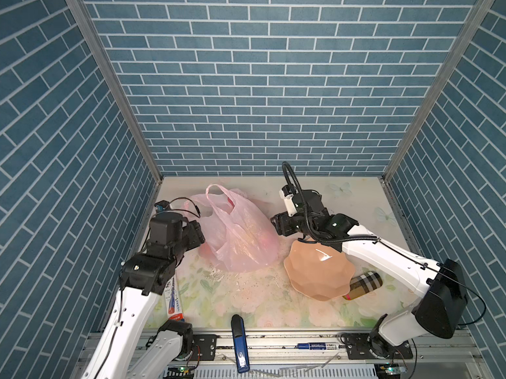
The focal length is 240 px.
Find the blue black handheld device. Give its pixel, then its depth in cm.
(237, 327), 77.4 cm
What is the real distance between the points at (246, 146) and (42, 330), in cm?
91.1
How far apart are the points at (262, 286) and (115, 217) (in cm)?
61.4
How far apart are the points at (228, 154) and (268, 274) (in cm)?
59.4
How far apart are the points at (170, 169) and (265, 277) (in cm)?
74.5
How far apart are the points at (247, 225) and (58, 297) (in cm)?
56.7
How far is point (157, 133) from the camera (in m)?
1.071
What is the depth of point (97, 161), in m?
0.813
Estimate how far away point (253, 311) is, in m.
0.827
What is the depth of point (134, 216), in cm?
105.9
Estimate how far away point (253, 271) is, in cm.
91.1
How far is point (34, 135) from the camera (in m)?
0.584
